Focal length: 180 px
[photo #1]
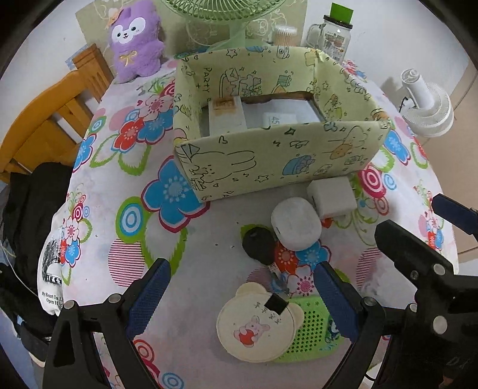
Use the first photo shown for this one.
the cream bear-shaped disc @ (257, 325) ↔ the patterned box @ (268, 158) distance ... 14.4 centimetres
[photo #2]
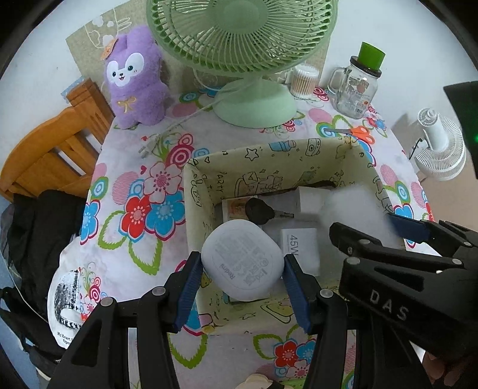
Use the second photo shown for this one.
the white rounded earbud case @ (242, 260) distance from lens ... 10.4 centimetres
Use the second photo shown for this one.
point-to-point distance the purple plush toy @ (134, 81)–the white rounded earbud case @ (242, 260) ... 35.3 centimetres
